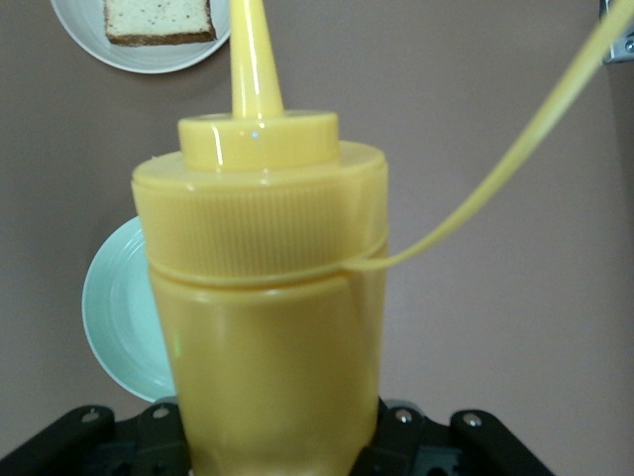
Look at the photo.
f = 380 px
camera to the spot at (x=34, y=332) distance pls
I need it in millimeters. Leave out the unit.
401
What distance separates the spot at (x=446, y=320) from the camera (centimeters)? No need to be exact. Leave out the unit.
40
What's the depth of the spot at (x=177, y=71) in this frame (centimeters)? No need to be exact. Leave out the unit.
40
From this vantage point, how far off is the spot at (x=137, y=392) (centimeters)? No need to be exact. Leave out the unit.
38
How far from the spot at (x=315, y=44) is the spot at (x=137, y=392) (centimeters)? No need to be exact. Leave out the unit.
40
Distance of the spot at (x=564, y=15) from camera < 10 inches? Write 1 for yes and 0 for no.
0
